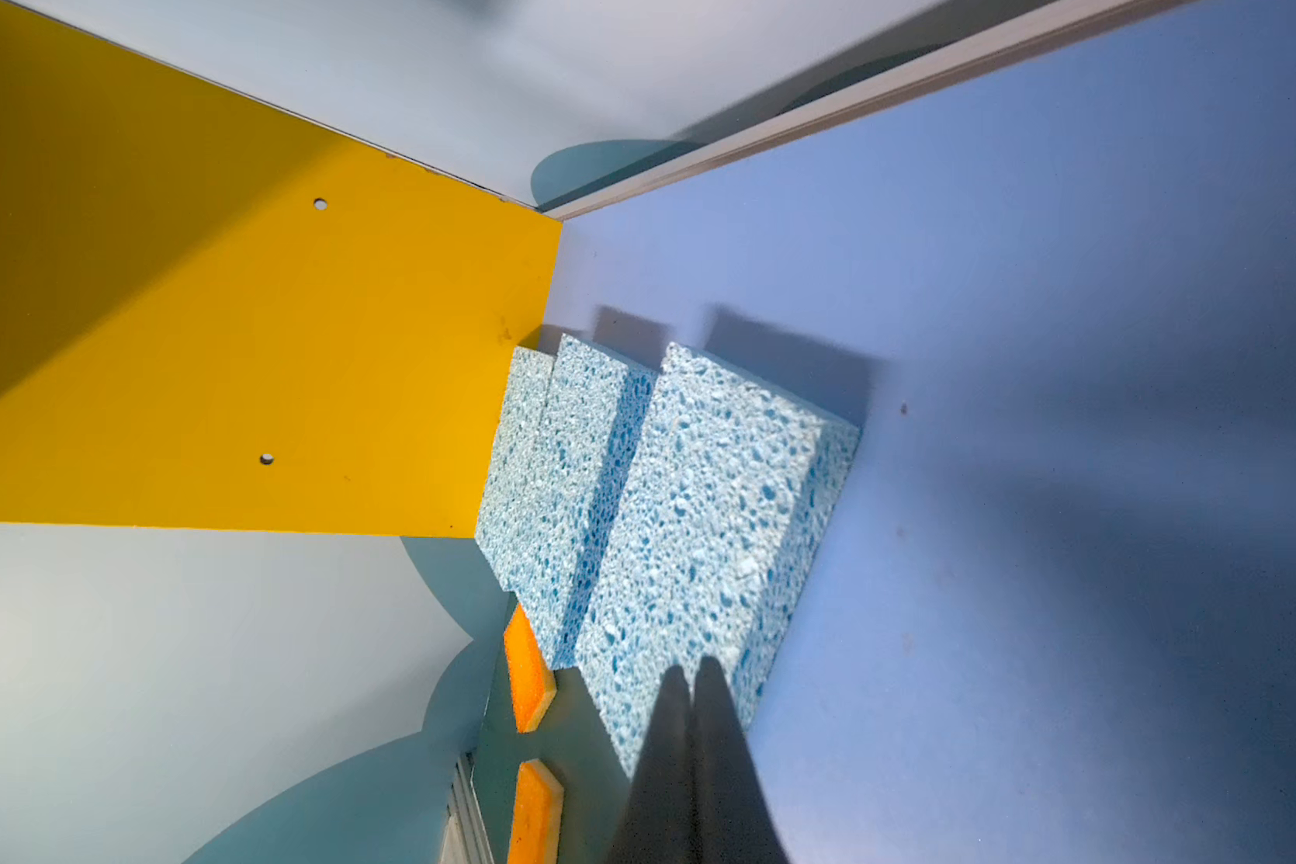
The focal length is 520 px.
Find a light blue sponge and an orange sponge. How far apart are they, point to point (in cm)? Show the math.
Light blue sponge: pixel (742, 461), depth ≈ 14.3 cm
Orange sponge: pixel (535, 688), depth ≈ 55.9 cm
Difference in the image plane ≈ 32.8 cm
Depth difference = 55.9 - 14.3 = 41.6 cm
Distance = √(difference in the image plane² + depth difference²) = √(32.8² + 41.6²) = 53.0 cm
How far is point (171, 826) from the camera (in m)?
0.61
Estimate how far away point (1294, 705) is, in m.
0.07
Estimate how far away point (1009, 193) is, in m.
0.11
